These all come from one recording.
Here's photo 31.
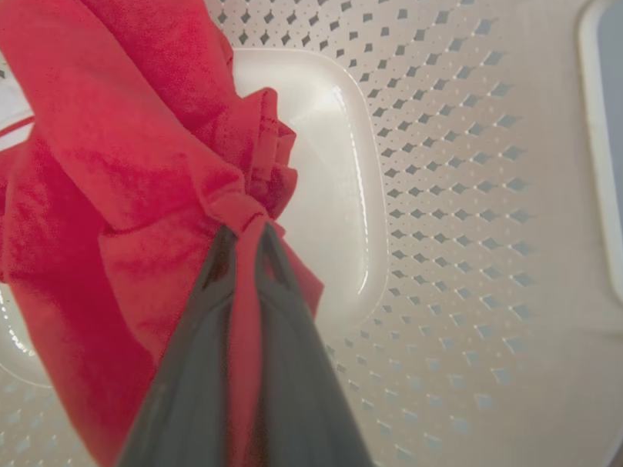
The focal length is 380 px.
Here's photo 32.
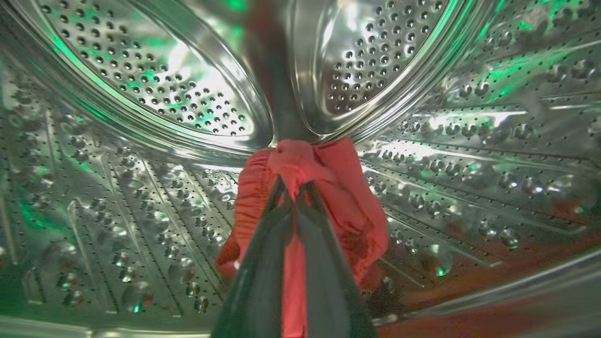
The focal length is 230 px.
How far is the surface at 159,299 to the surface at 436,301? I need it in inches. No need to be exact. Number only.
8
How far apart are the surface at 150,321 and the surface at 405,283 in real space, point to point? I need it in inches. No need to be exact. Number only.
7
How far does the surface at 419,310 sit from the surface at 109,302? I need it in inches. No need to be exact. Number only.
8
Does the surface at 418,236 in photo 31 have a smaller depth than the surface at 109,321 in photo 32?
no
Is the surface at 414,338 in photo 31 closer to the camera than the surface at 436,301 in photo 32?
no
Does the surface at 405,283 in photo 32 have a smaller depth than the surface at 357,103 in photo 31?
yes
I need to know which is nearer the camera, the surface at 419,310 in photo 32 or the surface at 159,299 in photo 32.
surface at 419,310 in photo 32
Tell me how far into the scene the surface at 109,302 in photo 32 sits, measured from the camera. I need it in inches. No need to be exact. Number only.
6
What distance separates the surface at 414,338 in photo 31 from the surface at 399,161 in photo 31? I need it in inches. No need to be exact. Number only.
4
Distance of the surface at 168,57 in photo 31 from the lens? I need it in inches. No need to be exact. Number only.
6
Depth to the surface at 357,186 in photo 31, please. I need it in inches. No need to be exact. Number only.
11
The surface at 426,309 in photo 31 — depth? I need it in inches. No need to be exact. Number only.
8
